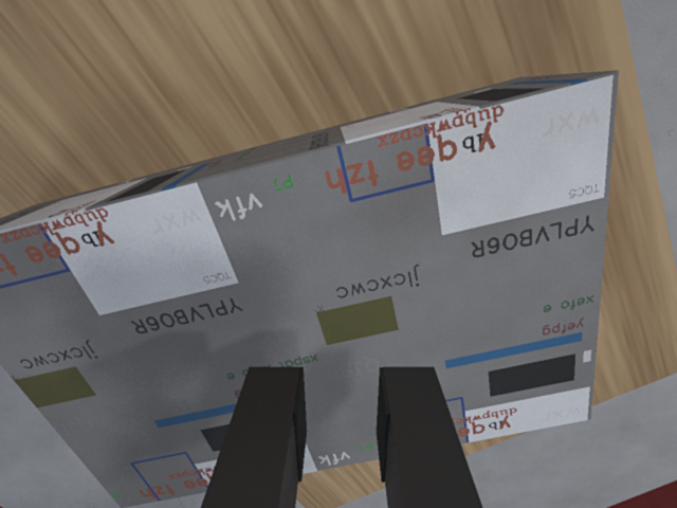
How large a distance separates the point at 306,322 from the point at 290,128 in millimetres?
89

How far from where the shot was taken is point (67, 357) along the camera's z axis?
142 mm

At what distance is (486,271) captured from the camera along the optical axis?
131 millimetres

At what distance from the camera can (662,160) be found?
0.584 ft

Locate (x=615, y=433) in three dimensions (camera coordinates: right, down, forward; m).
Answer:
(0.204, 0.132, 0.262)

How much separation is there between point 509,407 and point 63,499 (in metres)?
0.334

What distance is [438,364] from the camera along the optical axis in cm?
14.9

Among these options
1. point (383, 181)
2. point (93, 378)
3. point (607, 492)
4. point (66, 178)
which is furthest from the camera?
point (607, 492)

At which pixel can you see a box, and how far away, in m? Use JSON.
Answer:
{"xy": [322, 283], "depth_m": 0.131}

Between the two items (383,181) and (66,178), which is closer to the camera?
(383,181)

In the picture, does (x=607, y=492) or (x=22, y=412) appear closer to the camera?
(x=22, y=412)

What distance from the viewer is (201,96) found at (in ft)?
0.519

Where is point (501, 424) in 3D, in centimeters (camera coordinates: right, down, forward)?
(7.6, 8.0, 16.6)

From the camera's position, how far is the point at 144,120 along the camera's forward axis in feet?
0.530

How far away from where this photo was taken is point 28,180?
0.562 ft

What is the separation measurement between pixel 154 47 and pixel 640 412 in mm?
369

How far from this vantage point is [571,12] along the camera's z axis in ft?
0.489

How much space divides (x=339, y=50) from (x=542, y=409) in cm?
18.4
